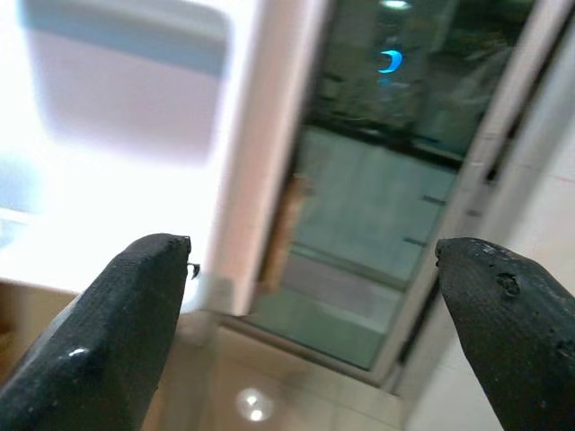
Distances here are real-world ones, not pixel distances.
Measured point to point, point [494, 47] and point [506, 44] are 3.3 in apart.
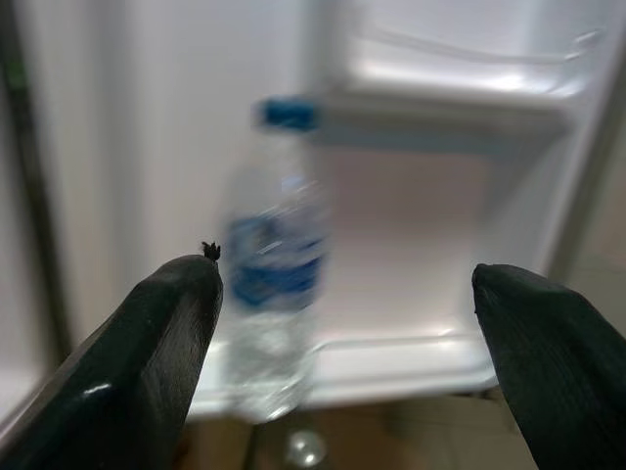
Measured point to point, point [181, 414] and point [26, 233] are 12.1 in apart.
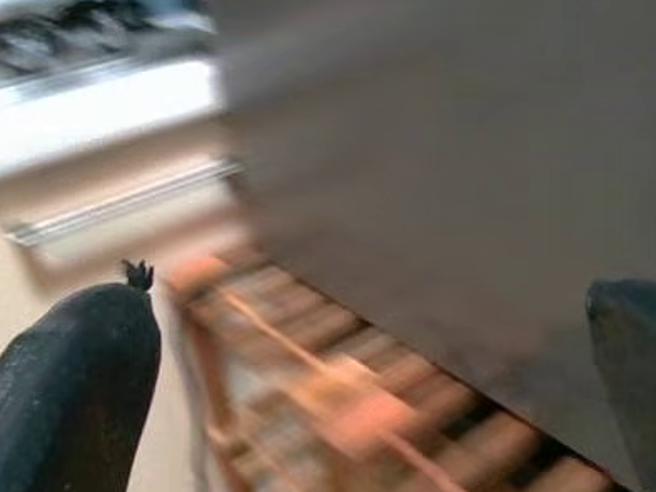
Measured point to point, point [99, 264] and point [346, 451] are 11.1 in apart.
